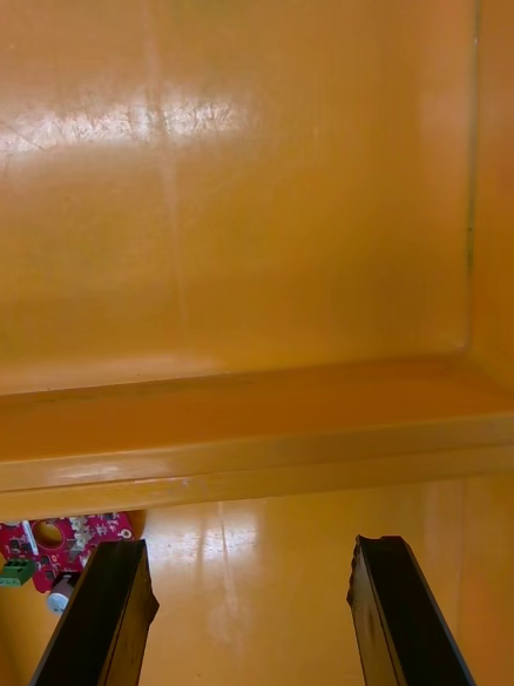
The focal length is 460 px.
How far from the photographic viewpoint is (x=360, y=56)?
0.693 feet

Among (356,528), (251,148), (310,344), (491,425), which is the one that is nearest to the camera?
(491,425)

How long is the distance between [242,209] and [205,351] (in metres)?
0.08

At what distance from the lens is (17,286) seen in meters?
0.24

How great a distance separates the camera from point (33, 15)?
0.664ft

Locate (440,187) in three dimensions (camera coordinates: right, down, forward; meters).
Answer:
(0.092, -0.078, 0.229)

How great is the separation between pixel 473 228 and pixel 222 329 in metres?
0.14

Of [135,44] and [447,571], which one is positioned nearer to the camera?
[135,44]

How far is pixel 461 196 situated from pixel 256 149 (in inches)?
4.18

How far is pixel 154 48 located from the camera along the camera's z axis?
0.682 ft

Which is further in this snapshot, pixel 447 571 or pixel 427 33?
pixel 447 571

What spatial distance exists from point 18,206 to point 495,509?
293mm

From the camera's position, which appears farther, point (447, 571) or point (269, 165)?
point (447, 571)

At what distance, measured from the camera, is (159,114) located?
216 mm

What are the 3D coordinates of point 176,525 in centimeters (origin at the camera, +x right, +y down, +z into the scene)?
(-4.9, 11.1, 28.2)

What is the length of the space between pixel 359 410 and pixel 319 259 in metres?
0.08

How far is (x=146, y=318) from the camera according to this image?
244 millimetres

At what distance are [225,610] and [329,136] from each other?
291 mm

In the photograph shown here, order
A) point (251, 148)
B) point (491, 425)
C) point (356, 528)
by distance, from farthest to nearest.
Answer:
point (356, 528) > point (251, 148) > point (491, 425)

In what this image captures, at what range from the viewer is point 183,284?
0.786 feet

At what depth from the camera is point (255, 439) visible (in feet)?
0.64

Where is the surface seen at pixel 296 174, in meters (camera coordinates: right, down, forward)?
(0.019, -0.083, 0.226)

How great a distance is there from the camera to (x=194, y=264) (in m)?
0.24
